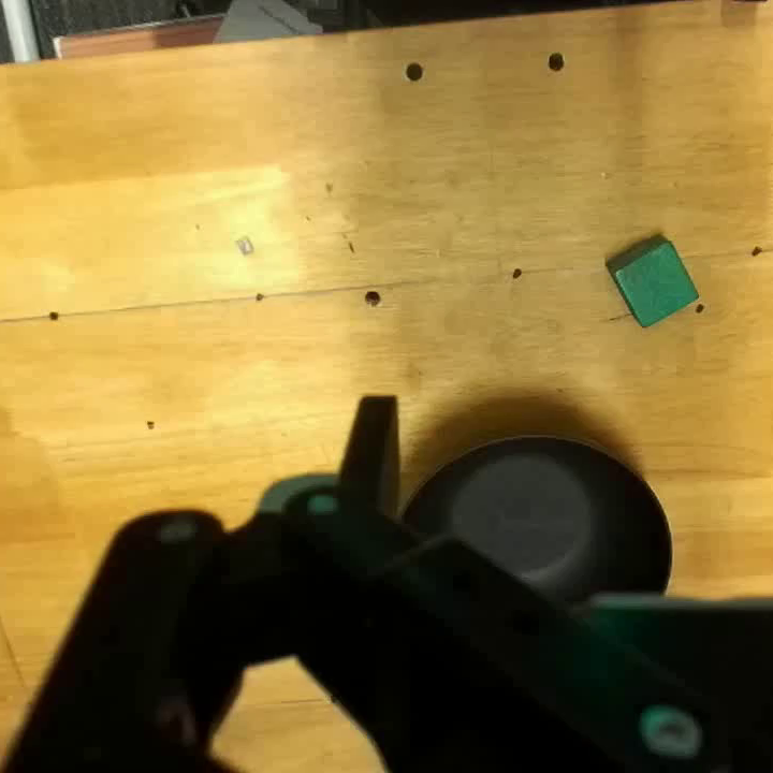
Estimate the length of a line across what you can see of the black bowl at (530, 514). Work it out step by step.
Physical span ≈ 16.3 cm
Edges: (449, 463), (671, 569)
Span in pixels = √((671 - 449)² + (569 - 463)²) = 246 px
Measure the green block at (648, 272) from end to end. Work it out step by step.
Physical span ≈ 5.0 cm
Edges: (632, 243), (671, 315)
Span in pixels = √((671 - 632)² + (315 - 243)²) = 82 px
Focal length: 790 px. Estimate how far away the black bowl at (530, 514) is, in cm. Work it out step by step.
Distance from the camera = focal length × physical span / span in pixels = 790 × 16.3 / 246 = 52.3 cm
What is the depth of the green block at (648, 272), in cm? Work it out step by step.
Distance from the camera = focal length × physical span / span in pixels = 790 × 5.0 / 82 = 48.2 cm
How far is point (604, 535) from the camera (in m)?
0.545
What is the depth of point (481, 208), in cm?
47.7
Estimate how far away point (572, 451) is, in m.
0.502
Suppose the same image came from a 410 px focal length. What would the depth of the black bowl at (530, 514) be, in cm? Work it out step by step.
Distance from the camera = focal length × physical span / span in pixels = 410 × 16.3 / 246 = 27.2 cm
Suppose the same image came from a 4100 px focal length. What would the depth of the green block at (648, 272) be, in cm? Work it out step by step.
Distance from the camera = focal length × physical span / span in pixels = 4100 × 5.0 / 82 = 250.0 cm
